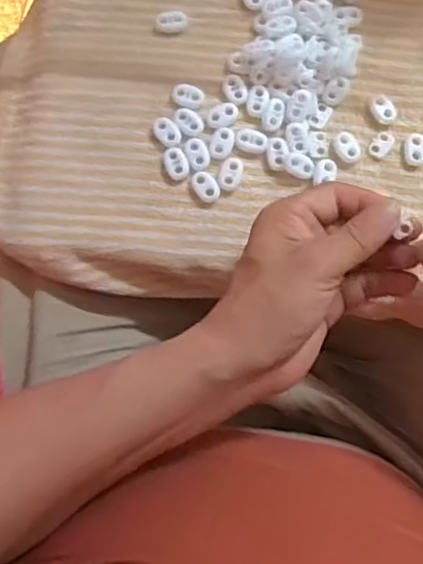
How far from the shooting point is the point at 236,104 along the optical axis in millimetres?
396

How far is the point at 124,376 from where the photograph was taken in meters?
0.33

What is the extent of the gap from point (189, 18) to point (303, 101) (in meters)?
0.10

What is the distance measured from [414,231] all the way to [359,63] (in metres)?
0.15

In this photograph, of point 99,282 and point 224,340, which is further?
point 99,282

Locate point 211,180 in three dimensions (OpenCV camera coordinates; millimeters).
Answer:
(0, -68, 394)

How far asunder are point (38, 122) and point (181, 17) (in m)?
0.12

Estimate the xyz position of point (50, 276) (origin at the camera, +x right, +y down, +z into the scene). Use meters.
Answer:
(-0.107, -0.005, 0.415)

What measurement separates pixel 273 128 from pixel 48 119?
153mm

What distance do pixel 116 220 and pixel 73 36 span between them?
0.13 m

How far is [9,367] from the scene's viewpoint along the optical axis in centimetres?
44.0

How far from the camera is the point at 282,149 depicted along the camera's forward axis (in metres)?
0.39

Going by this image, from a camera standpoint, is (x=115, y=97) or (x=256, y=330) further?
(x=115, y=97)

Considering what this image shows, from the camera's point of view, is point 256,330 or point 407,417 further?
point 407,417

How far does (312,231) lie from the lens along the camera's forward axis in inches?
13.67

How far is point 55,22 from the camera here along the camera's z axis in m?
0.41

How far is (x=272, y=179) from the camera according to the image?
0.40m

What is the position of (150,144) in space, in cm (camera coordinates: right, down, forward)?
(-4.2, -9.3, 40.2)

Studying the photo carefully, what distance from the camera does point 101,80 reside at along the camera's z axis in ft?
1.33

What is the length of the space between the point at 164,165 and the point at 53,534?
0.22 metres

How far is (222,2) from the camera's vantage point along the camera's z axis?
406mm
